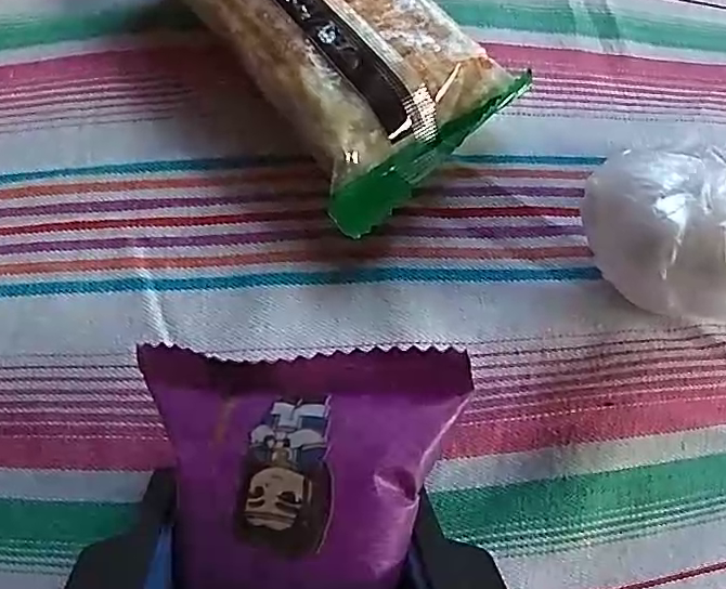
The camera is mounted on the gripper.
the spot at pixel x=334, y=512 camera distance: 0.089 m
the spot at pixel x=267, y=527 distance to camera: 0.089 m
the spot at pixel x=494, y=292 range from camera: 0.145 m
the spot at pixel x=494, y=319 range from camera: 0.142 m
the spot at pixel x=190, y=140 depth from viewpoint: 0.153 m
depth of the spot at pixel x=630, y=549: 0.123 m
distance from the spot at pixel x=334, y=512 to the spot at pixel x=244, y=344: 0.053 m
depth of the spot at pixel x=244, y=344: 0.134 m
